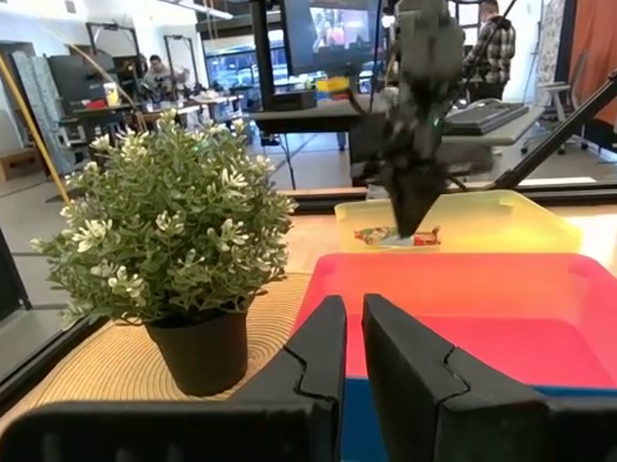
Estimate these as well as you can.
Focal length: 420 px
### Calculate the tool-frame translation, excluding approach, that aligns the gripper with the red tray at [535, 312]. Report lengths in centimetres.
It's 20.1 cm right and 14.7 cm down in the gripper's frame.

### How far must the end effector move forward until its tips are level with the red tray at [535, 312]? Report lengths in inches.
9.8 in forward.

